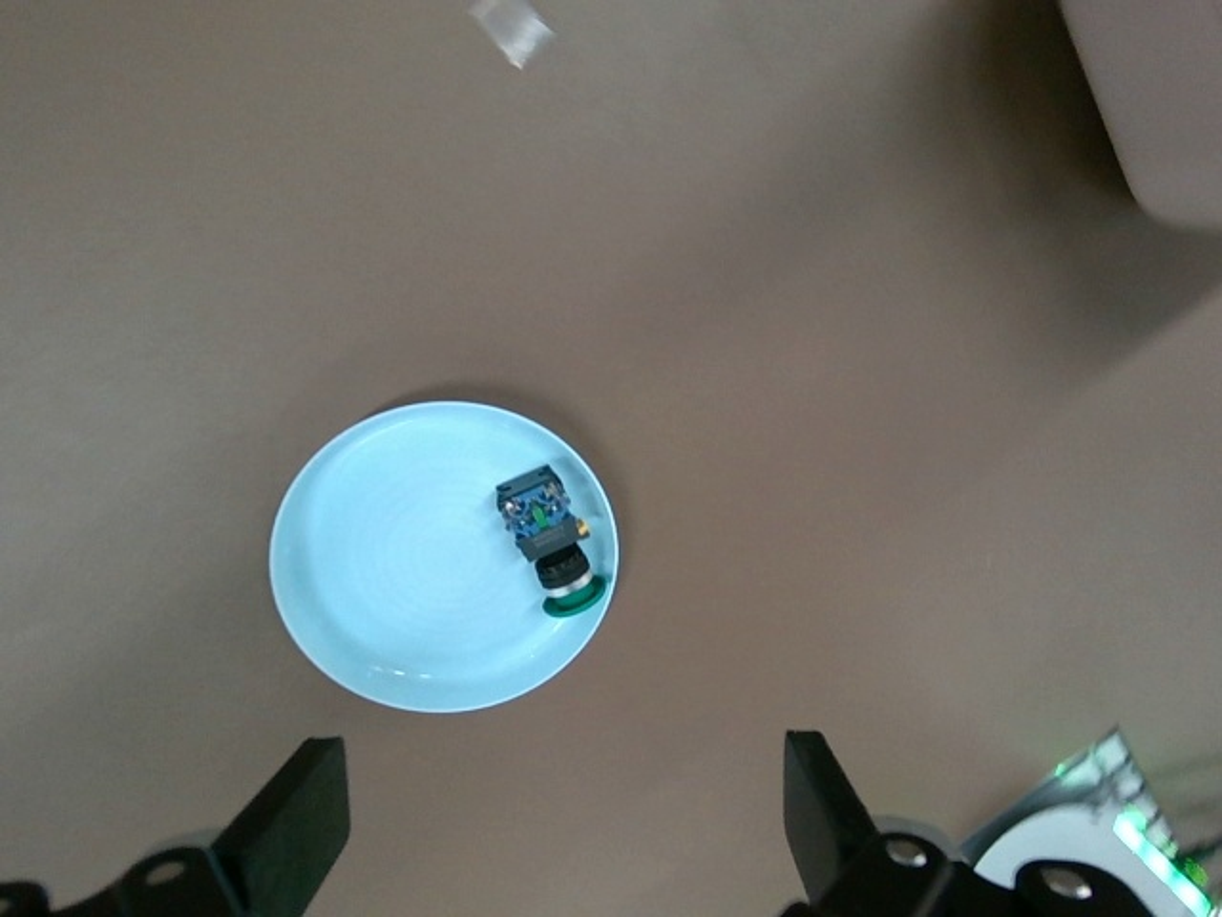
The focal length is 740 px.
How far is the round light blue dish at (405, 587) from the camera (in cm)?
39.5
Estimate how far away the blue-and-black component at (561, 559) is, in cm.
40.7
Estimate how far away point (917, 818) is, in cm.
55.9
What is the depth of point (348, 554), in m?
0.41
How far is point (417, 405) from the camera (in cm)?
37.0
